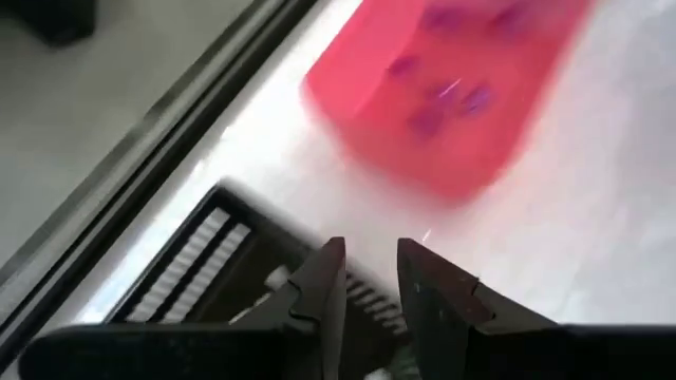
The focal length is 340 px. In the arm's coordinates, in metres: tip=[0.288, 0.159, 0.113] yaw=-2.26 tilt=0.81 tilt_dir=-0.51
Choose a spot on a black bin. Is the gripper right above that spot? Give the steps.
Black bin: pixel (201, 276)
Where the gripper would land: (389, 297)
Gap right in the image ~ -0.120 m
Gap up in the image ~ 0.017 m
Image right, in the arm's axes = (cos(yaw), sin(yaw)) = (cos(-2.26), sin(-2.26)) = (-0.636, -0.772)
Image up, in the arm's axes = (-sin(yaw), cos(yaw)) = (0.772, -0.636)
Move = gap right * image right + gap up * image up = -0.120 * (-0.636, -0.772) + 0.017 * (0.772, -0.636) = (0.089, 0.082) m
Target = tip + move = (0.288, 0.159) + (0.089, 0.082) = (0.377, 0.241) m
Length of the move = sqrt(0.089**2 + 0.082**2) = 0.121 m
Lined up (within 0.02 m)? 0.121 >= 0.02, so no
